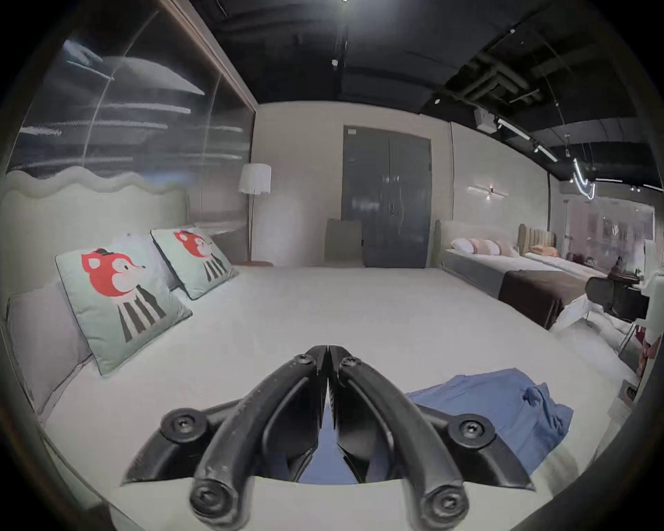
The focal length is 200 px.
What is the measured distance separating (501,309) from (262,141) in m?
3.272

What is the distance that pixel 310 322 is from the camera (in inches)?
24.93

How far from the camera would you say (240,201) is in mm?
2360

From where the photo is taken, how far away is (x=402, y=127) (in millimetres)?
2500

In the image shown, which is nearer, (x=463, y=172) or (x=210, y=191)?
(x=210, y=191)

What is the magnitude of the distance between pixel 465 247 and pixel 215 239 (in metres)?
3.189

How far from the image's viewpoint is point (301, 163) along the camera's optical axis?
2.570m

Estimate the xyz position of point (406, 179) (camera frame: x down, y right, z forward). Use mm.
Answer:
(-1312, 1128, 2704)

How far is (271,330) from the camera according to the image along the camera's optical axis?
0.569 metres

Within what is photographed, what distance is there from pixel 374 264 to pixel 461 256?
4.270 feet

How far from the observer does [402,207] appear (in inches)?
110.46

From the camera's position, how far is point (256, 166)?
1831 millimetres

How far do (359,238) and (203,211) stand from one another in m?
1.556

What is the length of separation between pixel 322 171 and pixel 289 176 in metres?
0.465

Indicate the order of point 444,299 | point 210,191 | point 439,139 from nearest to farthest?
point 444,299 → point 210,191 → point 439,139

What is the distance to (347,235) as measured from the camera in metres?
1.983

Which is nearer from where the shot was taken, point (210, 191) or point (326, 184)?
point (210, 191)

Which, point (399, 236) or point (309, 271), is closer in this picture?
point (309, 271)

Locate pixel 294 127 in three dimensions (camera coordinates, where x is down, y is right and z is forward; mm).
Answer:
(-2049, -562, 2439)

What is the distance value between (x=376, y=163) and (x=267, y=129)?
173.4cm

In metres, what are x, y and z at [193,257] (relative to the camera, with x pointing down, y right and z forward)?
(-0.039, -0.669, 0.795)

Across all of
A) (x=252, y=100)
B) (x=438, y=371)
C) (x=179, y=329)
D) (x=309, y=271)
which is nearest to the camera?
(x=438, y=371)

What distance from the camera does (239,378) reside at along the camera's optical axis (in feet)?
1.184
